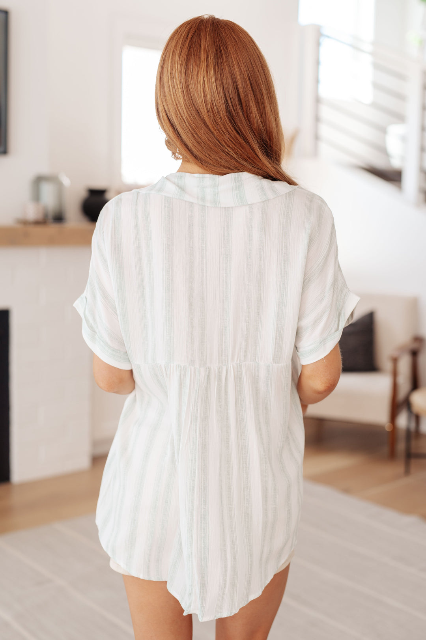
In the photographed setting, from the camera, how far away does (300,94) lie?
4.88 meters

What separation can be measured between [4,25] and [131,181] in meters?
1.18

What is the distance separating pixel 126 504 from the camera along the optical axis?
3.32 feet

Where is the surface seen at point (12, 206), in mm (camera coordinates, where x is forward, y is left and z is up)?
(3383, 1001, 568)

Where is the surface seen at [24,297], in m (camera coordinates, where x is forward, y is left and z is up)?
(3.39, 0.94, 0.11)

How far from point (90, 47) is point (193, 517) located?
334 cm

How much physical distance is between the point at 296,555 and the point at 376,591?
0.37 metres

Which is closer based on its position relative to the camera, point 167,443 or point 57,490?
point 167,443

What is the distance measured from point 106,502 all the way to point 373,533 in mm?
2065

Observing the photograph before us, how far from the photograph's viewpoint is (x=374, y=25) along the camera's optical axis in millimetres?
6543

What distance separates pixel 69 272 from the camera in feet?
11.6

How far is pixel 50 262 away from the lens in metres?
3.47

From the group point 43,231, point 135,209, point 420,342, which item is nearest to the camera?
point 135,209

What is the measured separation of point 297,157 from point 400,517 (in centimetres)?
280

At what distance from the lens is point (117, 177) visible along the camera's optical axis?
3.97 m

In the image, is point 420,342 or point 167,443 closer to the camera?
point 167,443

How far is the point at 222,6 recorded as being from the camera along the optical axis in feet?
14.5

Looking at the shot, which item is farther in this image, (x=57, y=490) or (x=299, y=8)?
(x=299, y=8)

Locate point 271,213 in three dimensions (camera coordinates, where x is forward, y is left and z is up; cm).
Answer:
(92, -8, 14)

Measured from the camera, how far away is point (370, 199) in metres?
4.56

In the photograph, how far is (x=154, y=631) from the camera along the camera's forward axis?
1.04m

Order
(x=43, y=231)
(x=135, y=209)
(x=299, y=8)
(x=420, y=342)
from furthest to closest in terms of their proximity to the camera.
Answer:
(x=299, y=8), (x=420, y=342), (x=43, y=231), (x=135, y=209)

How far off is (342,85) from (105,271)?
19.3ft
